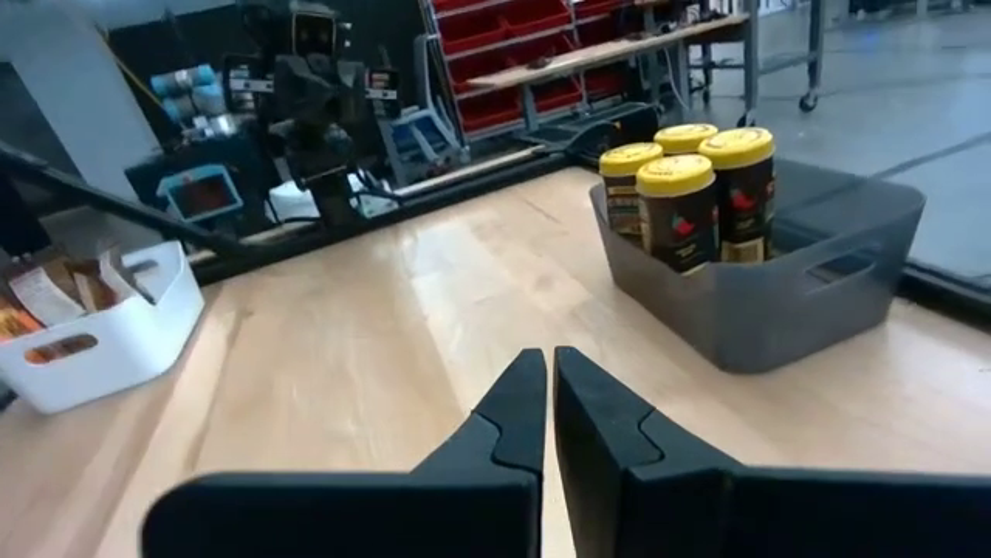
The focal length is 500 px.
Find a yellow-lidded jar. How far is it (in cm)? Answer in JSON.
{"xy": [678, 203], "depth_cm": 32.3}
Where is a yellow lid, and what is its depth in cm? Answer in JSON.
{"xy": [737, 148], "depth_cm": 33.5}
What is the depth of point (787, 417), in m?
0.274
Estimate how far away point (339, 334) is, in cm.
47.6
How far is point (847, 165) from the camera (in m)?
2.472
